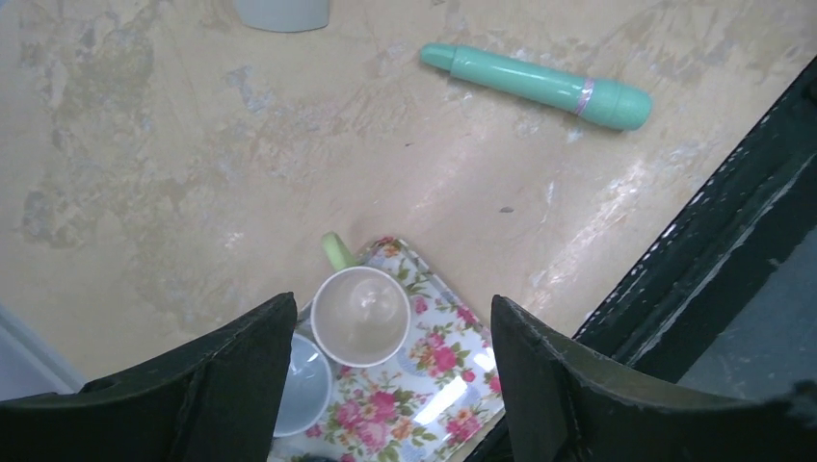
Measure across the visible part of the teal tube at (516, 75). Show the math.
Physical span ≈ 23.2 cm
Edge pixels: (424, 48), (648, 115)
Apparent span = sqrt((648 - 424)^2 + (115 - 48)^2) = 234 px
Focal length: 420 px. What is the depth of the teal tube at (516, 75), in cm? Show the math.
Distance = focal length * physical span / apparent span = 420 * 23.2 / 234 = 41.6 cm
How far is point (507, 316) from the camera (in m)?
0.122
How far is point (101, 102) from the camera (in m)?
0.444
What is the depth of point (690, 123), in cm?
44.0
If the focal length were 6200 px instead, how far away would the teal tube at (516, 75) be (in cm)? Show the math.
Distance = focal length * physical span / apparent span = 6200 * 23.2 / 234 = 614.7 cm
